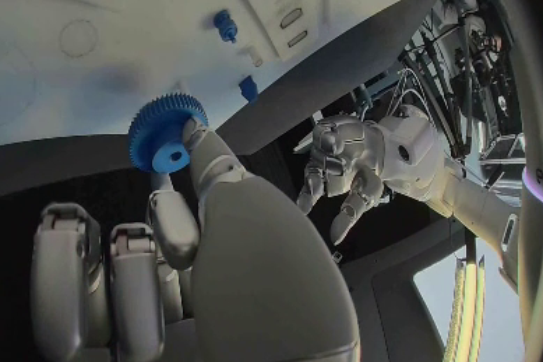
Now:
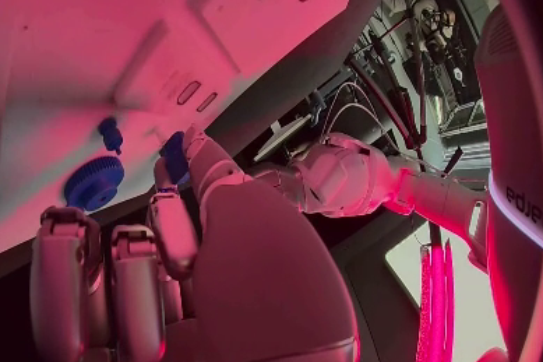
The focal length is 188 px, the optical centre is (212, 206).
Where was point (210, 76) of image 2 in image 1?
[310, 10]
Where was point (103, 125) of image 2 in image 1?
[222, 14]
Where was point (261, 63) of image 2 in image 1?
[343, 21]
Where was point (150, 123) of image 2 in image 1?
[250, 39]
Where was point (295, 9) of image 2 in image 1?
out of view
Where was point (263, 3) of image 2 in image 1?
out of view
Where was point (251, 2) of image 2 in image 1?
out of view
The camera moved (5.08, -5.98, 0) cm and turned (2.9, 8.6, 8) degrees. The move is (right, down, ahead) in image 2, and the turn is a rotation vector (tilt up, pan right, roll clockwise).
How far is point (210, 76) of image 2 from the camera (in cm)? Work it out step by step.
In image 1: (310, 10)
Lens distortion: too large to triangulate
Estimated depth ≈ 14.1 cm
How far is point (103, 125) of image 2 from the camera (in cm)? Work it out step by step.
In image 1: (222, 14)
Lens distortion: too large to triangulate
Estimated depth ≈ 11.5 cm
